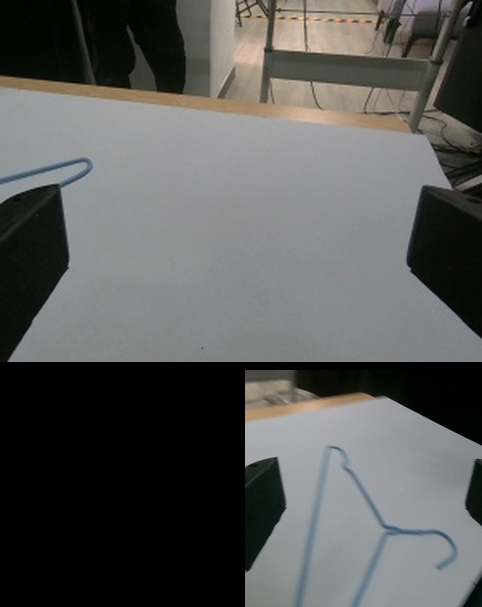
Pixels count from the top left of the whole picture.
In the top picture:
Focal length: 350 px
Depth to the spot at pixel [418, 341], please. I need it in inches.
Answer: 8.8 in
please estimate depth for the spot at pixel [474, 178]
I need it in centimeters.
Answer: 157.8 cm
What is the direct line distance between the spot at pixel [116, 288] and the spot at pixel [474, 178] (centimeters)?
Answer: 171.8 cm
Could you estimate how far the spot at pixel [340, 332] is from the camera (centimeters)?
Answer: 22.3 cm
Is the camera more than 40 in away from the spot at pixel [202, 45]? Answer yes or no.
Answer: yes
